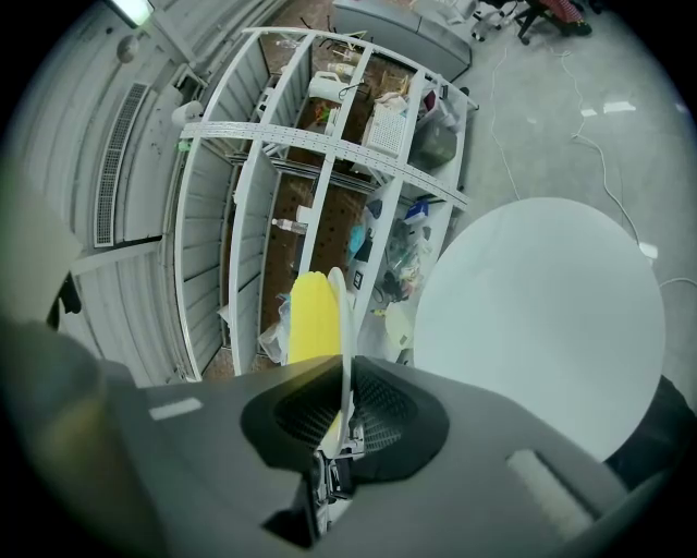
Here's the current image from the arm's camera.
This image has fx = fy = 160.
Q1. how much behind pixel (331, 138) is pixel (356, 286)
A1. Behind pixel (331, 138), at a greater camera distance, sits pixel (356, 286), by 43.0 cm.

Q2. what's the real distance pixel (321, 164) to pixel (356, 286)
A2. Measured in 3D, the distance from pixel (321, 164) to pixel (356, 286) is 107.3 cm.

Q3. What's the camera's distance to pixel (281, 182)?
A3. Pixel (281, 182) lies at roughly 125.5 cm from the camera.

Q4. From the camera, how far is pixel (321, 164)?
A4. From the lens, pixel (321, 164) is about 123.5 cm away.

